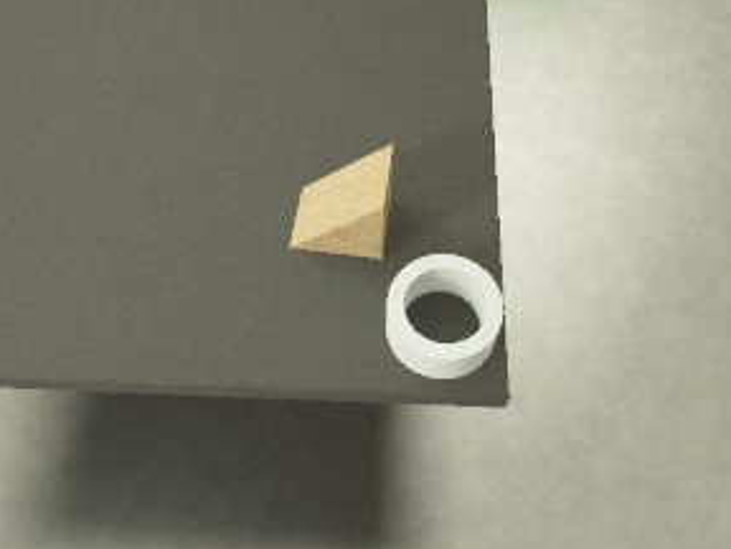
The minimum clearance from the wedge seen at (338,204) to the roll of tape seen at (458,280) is 4.0 cm.
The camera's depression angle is 63 degrees.
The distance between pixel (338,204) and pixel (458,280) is 13.7 cm.
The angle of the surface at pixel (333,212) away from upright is 45 degrees.
